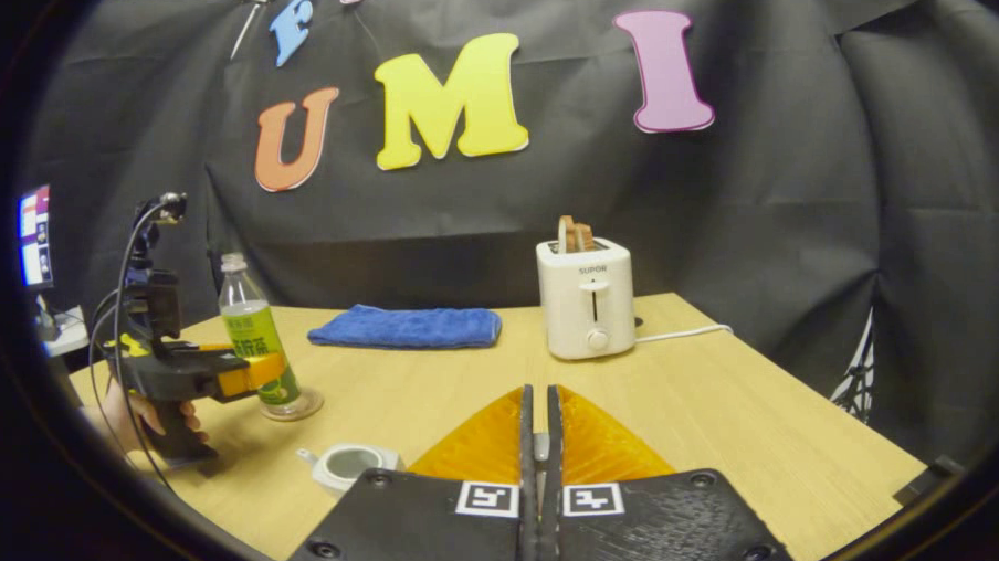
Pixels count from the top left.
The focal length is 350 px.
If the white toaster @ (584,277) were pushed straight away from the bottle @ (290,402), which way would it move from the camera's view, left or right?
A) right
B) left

A

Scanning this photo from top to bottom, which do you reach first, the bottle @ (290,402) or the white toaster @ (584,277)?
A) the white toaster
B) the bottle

A

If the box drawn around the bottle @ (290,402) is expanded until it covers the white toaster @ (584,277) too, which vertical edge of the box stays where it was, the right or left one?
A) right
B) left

B

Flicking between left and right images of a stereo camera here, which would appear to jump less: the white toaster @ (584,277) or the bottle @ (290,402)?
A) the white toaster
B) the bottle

A

